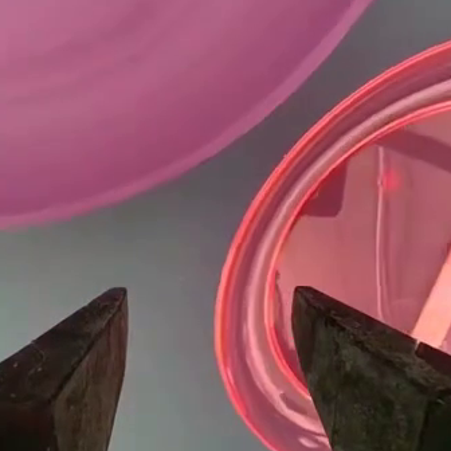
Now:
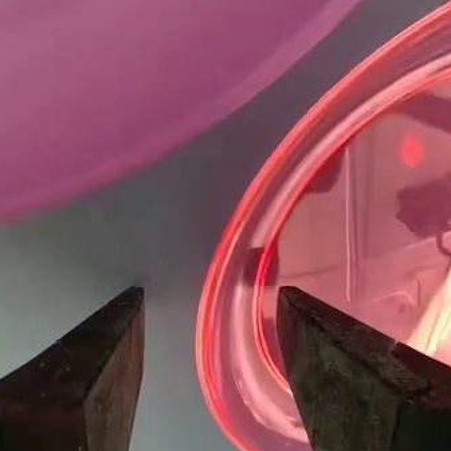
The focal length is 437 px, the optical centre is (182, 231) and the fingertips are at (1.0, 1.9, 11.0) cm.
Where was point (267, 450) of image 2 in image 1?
[291, 449]
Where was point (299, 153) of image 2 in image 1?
[298, 171]
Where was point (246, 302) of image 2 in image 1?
[261, 307]
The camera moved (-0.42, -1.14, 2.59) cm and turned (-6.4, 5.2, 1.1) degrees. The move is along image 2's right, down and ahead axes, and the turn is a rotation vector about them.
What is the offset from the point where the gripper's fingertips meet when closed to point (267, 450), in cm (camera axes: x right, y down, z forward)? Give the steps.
Same point in image 1: (291, 449)
Lens distortion: small
Without the rotation = (291, 449) rotated by (6.4, -5.2, -1.1) degrees = (249, 386)
Disparity in y = 386 - 450 = -64 px
Pixels from centre = 386 - 231 = 155 px
Depth = (focal length * move down - pixels from centre * move ahead) / disparity = (437 * (-1.14) - 155 * 2.59) / (-64) = (-498.18 - 401.45) / (-64) = -899.63 / (-64) = 14.1 cm
Right of the camera = (x - centre x) * depth / focal length = (267 - 182) * 14.1 / 437 = 2.7 cm
Down from the camera = (y - centre y) * depth / focal length = (450 - 231) * 14.1 / 437 = 7.1 cm
Offset = (right, down, depth) - fingertips = (2.7, 7.1, 14.1) - (1.0, 1.9, 11.0) = (1.7, 5.2, 3.1) cm
Between the fingers? no
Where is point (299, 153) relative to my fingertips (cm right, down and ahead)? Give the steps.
Same point in image 1: (298, 171)
Lens distortion: small
Without the rotation = (298, 171) rotated by (6.4, -5.2, -1.1) degrees = (257, 120)
Disparity in x = 257 - 299 = -42 px
Pixels from centre = 257 - 182 = 75 px
Depth = (focal length * move right - pixels from centre * move ahead) / disparity = (437 * (-0.42) - 75 * 2.59) / (-42) = (-183.54 - 194.25) / (-42) = -377.79 / (-42) = 9.0 cm
Right of the camera = (x - centre x) * depth / focal length = (299 - 182) * 9.0 / 437 = 2.4 cm
Down from the camera = (y - centre y) * depth / focal length = (153 - 231) * 9.0 / 437 = -1.6 cm
Offset = (right, down, depth) - fingertips = (2.4, -1.6, 9.0) - (1.0, 1.9, 11.0) = (1.4, -3.5, -2.0) cm
Between the fingers? no
